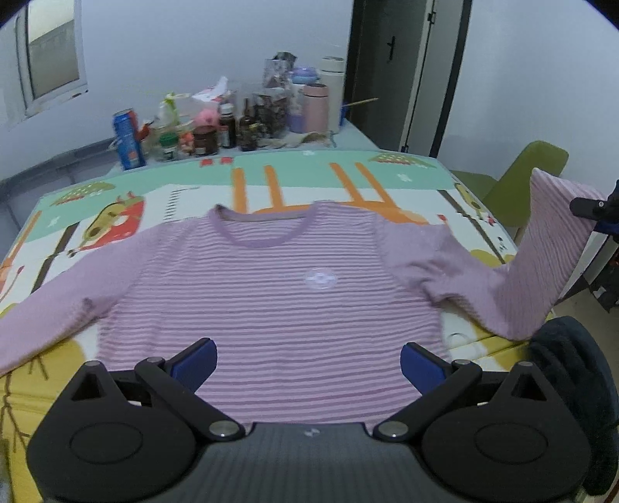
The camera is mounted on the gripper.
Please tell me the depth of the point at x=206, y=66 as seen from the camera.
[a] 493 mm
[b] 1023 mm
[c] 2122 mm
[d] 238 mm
b

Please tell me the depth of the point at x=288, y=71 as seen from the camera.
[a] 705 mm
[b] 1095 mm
a

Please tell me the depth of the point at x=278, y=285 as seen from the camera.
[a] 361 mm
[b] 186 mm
a

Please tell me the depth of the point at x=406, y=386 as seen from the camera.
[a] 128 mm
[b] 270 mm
b

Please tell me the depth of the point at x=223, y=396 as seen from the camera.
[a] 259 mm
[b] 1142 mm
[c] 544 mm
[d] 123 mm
a

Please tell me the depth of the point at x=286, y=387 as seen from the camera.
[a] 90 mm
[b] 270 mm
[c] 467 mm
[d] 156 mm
b

